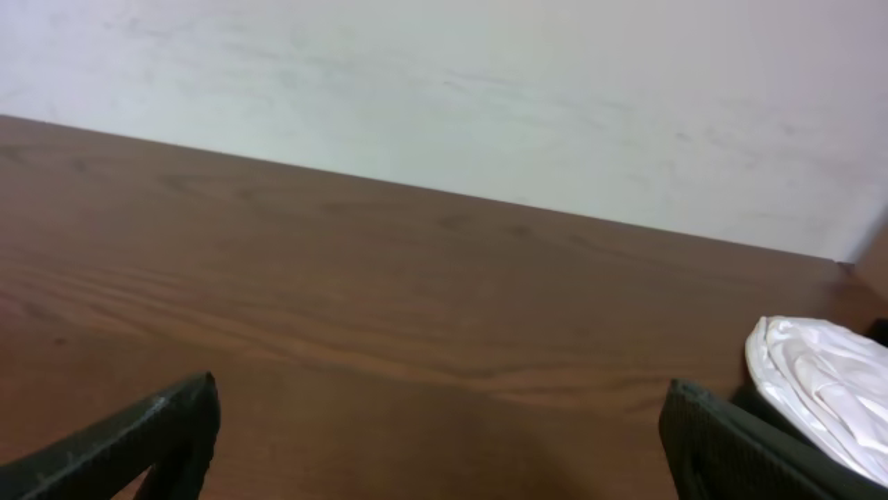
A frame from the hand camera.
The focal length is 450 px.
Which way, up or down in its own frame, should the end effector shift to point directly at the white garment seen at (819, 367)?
down

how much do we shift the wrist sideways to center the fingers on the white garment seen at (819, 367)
right by 0.304 m

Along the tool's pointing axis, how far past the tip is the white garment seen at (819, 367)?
0.217 m

